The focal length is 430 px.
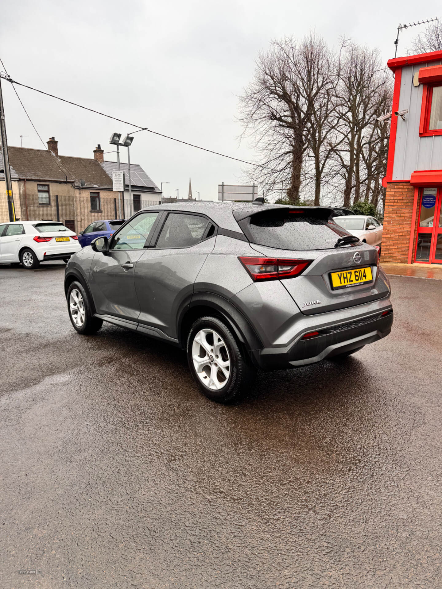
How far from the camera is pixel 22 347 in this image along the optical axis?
529cm

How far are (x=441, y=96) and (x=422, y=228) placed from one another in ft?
12.1

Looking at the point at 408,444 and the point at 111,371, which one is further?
the point at 111,371

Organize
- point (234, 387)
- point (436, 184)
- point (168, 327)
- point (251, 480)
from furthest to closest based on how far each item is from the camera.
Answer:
point (436, 184)
point (168, 327)
point (234, 387)
point (251, 480)

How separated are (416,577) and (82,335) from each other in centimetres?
476

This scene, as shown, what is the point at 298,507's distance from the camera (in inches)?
92.2

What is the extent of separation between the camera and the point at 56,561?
6.50 ft

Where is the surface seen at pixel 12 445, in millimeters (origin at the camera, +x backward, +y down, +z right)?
(-2996, 1044, -1441)

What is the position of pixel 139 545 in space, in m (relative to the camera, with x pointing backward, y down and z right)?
(-2.08, 1.20, -0.39)

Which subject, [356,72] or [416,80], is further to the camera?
[356,72]

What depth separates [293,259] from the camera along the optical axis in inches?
126

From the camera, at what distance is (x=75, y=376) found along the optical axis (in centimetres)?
428

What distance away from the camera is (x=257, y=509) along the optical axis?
2.33 m

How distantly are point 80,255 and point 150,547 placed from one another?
4.00m

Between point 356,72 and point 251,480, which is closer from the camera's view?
point 251,480

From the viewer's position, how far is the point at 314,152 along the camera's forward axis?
29.5m

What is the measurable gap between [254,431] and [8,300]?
22.9 ft

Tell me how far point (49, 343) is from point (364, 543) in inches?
174

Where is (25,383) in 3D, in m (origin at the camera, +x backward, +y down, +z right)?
(-4.14, 0.84, -1.86)

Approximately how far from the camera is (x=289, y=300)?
3.12 metres

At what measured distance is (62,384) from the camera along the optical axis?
408 centimetres

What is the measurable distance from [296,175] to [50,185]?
19.8m

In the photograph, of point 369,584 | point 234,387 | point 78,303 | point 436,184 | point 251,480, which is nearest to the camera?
point 369,584
